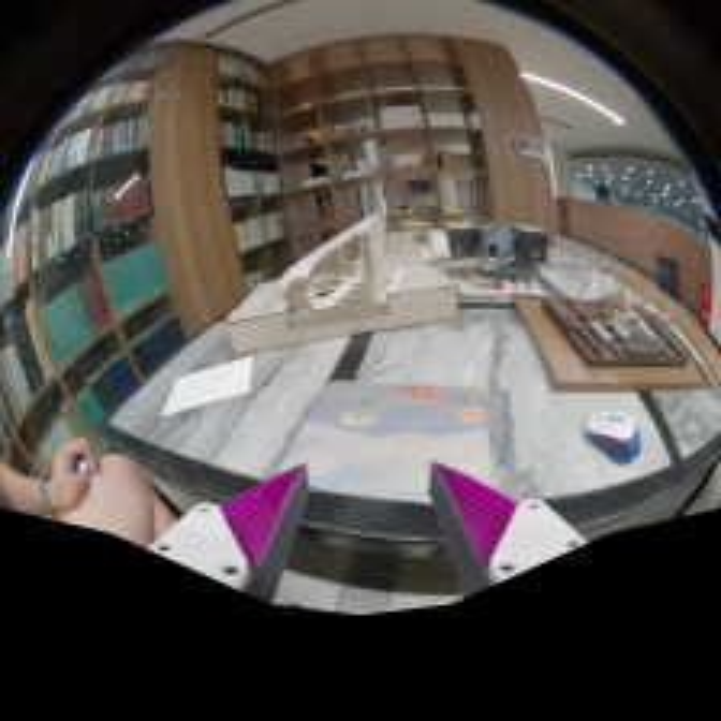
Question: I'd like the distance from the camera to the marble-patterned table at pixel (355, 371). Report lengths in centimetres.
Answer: 50.8cm.

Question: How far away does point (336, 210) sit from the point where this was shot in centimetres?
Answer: 266.3cm.

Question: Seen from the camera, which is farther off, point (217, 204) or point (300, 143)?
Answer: Point (300, 143).

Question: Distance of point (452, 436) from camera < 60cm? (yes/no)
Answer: Yes.

